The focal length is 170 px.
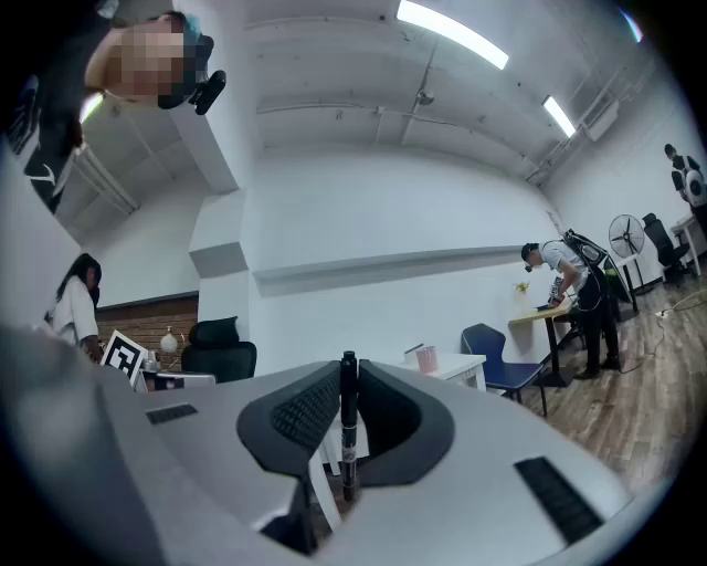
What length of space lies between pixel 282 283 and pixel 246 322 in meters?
0.404

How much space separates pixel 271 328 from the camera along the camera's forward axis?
1110 mm

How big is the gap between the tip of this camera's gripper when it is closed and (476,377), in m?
0.841

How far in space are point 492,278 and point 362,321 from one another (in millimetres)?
1502

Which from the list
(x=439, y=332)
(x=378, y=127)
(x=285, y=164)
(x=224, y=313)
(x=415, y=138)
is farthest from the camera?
(x=415, y=138)

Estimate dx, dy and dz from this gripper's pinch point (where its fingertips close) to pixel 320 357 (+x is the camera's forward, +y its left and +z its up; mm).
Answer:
(979, 222, -491)

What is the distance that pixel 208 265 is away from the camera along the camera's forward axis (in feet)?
3.207

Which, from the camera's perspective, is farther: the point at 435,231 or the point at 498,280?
the point at 498,280

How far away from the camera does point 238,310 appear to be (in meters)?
0.947

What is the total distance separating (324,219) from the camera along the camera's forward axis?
128.5cm

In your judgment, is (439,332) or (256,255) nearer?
(256,255)

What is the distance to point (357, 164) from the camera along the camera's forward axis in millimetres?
1609

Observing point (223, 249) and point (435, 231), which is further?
point (435, 231)

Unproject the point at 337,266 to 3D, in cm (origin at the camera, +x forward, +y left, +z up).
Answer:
(127.8, 12.6, 9.6)

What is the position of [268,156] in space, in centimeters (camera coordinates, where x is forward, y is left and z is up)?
(154.1, 97.6, 141.6)

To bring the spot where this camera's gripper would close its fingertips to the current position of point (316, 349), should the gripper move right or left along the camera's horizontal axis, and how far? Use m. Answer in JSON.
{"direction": "left", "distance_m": 0.254}

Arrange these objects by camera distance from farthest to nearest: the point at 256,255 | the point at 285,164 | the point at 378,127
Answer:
the point at 378,127 > the point at 285,164 > the point at 256,255

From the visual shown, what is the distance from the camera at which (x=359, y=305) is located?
4.088ft

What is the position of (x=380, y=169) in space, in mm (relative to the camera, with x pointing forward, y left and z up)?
(1617, -292, 1197)

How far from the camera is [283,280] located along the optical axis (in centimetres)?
124.4

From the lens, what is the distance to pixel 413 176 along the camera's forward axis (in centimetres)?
165.1

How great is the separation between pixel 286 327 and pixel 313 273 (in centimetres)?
45.7

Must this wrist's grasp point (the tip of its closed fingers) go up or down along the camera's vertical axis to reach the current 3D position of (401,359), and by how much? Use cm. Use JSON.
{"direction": "down", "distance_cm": 48.7}

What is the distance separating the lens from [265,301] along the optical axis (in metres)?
1.172

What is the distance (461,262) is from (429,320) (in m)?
0.732

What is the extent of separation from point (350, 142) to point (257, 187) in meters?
1.319

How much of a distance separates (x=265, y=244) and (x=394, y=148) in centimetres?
202.9
